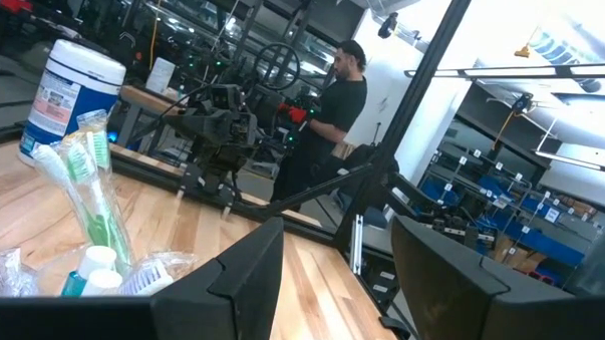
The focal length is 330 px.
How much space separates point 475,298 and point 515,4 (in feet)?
12.681

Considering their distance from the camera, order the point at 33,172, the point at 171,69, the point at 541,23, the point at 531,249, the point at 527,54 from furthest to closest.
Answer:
the point at 531,249
the point at 541,23
the point at 527,54
the point at 171,69
the point at 33,172

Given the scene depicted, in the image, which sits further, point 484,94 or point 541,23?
point 484,94

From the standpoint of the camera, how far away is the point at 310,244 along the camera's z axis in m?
0.785

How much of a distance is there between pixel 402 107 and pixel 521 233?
16.561 ft

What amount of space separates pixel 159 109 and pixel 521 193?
4.974 m

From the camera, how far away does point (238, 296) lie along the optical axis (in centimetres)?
5.9

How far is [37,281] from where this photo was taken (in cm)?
33.7

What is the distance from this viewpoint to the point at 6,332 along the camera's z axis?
0.118ft

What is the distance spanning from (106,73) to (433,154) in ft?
15.565

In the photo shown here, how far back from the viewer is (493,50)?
359.7 cm

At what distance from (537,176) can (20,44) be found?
715.8cm

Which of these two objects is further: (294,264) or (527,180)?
(527,180)

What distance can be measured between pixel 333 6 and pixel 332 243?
461.4cm

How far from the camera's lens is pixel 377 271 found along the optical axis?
0.859m

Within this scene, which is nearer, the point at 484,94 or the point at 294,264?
the point at 294,264

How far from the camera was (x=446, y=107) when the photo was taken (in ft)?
15.002

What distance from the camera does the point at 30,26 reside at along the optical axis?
352.2 cm

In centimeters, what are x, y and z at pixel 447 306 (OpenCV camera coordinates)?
(3.2, 3.0, 7.1)

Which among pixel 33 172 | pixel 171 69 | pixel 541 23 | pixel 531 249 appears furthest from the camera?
pixel 531 249

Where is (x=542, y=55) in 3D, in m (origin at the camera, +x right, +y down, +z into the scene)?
(2.310, -1.102, 3.047)

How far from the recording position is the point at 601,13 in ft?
8.828

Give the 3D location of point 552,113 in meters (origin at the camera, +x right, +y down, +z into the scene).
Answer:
(3.639, -0.818, 4.594)
